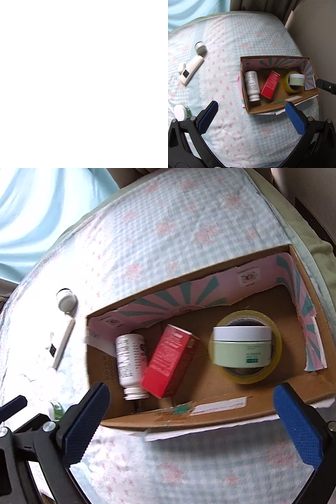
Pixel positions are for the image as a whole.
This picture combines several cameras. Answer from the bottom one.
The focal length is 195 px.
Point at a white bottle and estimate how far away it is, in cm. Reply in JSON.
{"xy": [130, 359], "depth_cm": 29.3}
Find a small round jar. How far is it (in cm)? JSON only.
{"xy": [66, 300], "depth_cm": 42.9}
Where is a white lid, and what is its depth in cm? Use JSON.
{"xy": [242, 333], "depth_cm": 19.8}
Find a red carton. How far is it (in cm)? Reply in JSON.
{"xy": [171, 361], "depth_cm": 27.2}
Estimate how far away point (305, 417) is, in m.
0.070
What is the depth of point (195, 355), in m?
0.300
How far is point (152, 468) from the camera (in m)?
0.282
